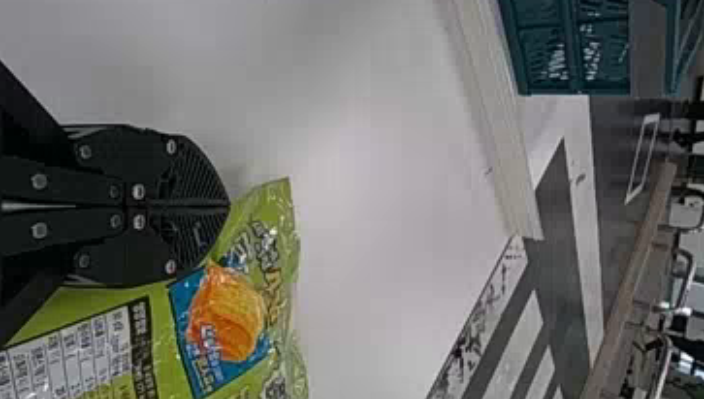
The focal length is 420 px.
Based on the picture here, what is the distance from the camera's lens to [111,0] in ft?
0.648

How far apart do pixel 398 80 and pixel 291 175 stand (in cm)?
13.5

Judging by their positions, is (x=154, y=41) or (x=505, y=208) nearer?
(x=154, y=41)

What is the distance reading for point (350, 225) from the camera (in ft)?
1.134

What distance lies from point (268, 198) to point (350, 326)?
6.78 inches

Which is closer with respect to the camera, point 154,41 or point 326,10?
point 154,41

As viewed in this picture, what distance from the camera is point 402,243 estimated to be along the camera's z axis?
40.5 centimetres

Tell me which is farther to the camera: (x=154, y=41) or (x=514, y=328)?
(x=514, y=328)

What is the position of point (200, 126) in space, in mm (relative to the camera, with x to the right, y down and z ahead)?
(-85, -41, 238)

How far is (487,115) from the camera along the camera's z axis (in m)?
0.460

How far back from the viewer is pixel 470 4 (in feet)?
1.255

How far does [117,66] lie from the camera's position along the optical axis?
0.667 feet

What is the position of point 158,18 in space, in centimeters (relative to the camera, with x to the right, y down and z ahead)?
(-9.9, -9.2, 21.4)

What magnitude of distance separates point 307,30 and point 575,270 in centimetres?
425.8

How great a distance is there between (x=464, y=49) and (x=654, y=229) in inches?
294.82

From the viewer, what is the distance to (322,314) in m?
0.340

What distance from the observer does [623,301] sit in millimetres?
5872

